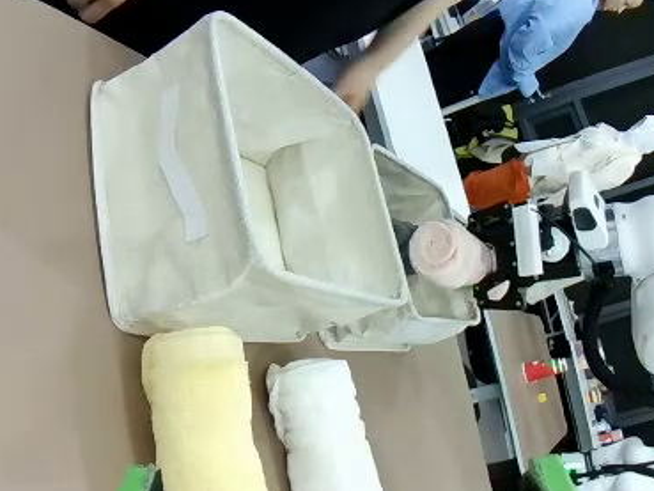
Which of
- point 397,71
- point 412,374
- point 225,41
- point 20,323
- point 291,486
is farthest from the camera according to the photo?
point 397,71

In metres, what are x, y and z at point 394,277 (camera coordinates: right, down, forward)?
(0.068, 0.032, 0.649)

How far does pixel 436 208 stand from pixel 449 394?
0.341 m

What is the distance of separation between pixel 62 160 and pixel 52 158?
1.1cm

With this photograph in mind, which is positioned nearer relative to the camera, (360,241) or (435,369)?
(360,241)

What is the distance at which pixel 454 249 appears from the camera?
0.726m

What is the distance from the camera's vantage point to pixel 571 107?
4560mm

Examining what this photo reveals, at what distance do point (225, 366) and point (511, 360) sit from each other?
6.109 feet

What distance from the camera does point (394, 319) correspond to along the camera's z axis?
0.709 meters

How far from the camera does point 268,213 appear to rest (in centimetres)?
70.7

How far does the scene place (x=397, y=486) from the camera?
788mm

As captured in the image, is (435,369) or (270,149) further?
(435,369)

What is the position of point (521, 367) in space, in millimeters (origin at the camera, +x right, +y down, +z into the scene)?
(721, 445, 2271)

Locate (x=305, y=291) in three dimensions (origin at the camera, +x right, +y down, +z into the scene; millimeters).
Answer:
(-16, 34, 478)

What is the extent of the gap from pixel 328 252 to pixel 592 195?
1.000 feet

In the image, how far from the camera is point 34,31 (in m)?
0.470

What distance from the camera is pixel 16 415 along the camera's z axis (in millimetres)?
353

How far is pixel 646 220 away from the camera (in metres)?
0.680

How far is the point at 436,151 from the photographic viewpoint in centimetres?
168.1

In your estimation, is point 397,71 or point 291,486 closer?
point 291,486

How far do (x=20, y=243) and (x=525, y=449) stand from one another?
194.2cm

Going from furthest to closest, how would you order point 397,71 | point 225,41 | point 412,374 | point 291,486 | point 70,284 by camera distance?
point 397,71
point 412,374
point 291,486
point 225,41
point 70,284

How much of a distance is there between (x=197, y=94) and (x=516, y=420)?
1.831 meters
